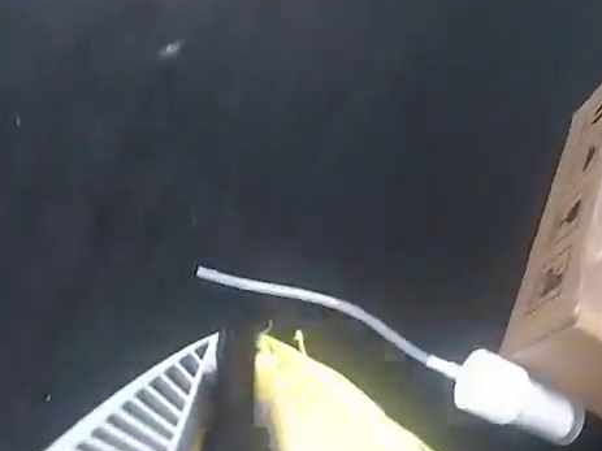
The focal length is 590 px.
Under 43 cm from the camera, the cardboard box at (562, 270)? Yes
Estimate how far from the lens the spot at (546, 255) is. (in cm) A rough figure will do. About 25 cm
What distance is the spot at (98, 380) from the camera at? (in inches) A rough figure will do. About 8 in
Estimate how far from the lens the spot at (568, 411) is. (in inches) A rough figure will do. About 9 in
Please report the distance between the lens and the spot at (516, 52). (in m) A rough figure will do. About 0.34 m
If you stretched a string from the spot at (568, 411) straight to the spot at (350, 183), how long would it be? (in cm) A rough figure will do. About 13 cm
